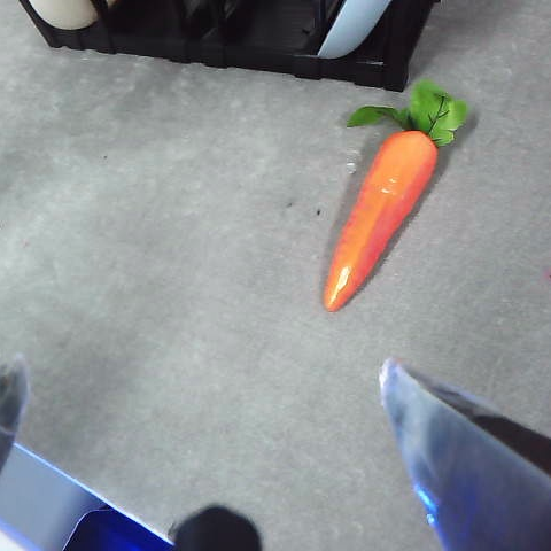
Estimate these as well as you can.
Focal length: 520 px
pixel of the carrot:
(x=381, y=216)
